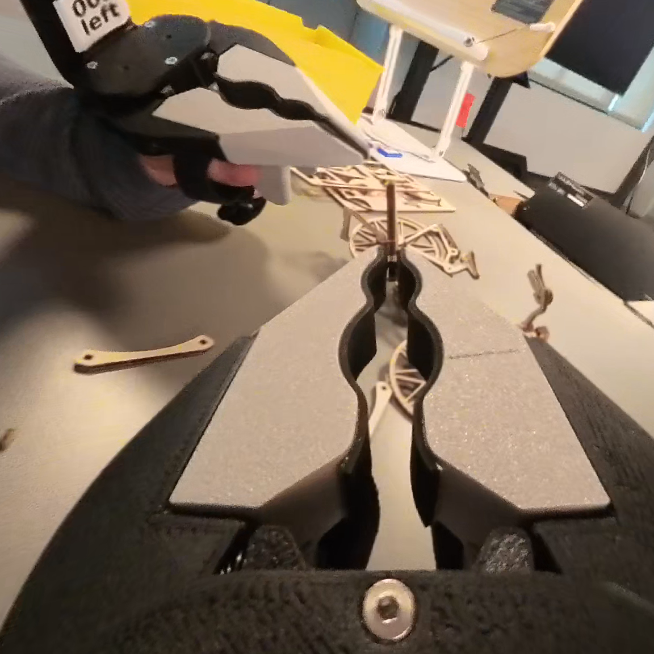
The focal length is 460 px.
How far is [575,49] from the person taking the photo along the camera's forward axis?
1.673 m

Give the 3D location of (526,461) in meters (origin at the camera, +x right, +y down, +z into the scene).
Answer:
(0.031, 0.021, 0.069)

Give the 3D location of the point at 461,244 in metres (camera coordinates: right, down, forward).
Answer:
(0.140, -0.085, 0.445)

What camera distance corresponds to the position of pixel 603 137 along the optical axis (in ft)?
13.303

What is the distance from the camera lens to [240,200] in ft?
0.856

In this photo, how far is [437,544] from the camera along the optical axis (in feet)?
0.623

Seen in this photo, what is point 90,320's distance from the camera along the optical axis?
233 millimetres

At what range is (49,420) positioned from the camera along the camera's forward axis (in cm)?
19.0

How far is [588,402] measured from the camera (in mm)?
76

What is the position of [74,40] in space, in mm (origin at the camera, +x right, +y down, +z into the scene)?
(-122, -143, 237)

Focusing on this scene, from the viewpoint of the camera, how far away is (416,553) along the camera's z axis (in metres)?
0.185

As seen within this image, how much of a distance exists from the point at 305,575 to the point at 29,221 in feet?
0.932

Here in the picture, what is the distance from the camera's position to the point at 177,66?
23.3cm
